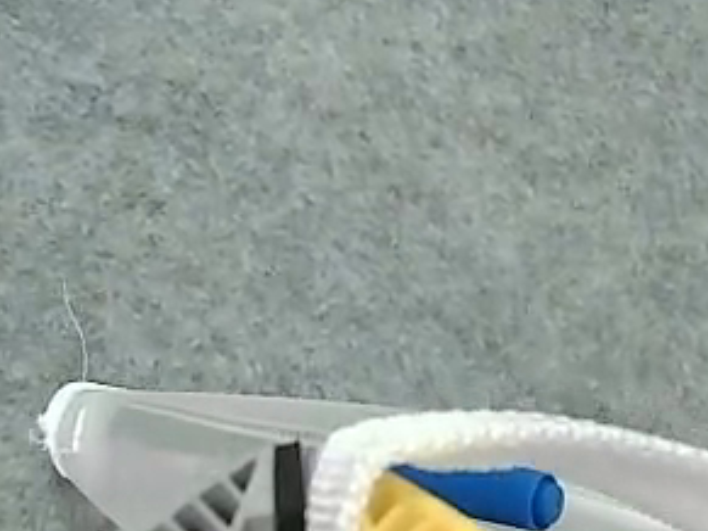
From where the picture was taken, the spot at (79, 473) is about 277 millimeters away.
Of the spot at (315, 118) and the spot at (188, 517), nearest the camera position is the spot at (188, 517).
In this photo, of the spot at (120, 10) and the spot at (592, 137), the one closer to the camera is the spot at (120, 10).
In the real scene, the spot at (188, 517) and the spot at (79, 473) are separated by 168 millimeters, point to point.
The spot at (380, 264) lies at a distance from the spot at (120, 10) of about 113 millimeters.
The spot at (380, 264) sits 354 millimeters from the camera.
